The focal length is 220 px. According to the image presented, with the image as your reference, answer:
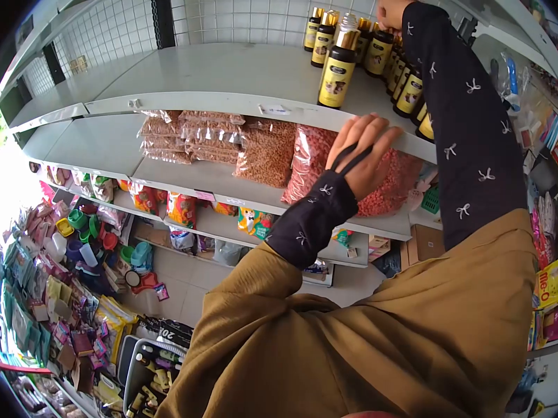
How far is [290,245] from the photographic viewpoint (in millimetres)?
296

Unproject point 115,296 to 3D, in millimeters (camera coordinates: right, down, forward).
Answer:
(-1083, 558, 1025)

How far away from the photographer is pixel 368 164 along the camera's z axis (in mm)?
270

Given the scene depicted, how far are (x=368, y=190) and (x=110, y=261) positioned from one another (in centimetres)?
145.9

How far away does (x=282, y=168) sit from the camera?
549mm

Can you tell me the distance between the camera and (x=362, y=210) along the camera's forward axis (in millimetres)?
520

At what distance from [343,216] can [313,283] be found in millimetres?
1077

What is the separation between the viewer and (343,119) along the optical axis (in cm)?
27.7

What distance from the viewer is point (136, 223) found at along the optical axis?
1275mm

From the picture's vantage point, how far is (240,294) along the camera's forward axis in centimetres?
27.2

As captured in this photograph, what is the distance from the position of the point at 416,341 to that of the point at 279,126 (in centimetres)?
49.7

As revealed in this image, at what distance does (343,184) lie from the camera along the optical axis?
28.3cm

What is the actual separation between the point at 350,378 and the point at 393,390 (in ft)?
0.18

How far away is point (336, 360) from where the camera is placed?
0.18 metres

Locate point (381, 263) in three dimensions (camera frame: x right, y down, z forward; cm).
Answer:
(71.1, 37.6, 134.8)

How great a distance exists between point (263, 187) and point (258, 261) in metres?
0.30

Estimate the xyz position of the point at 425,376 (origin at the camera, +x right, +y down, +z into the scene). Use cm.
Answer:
(12.2, 14.2, 10.8)
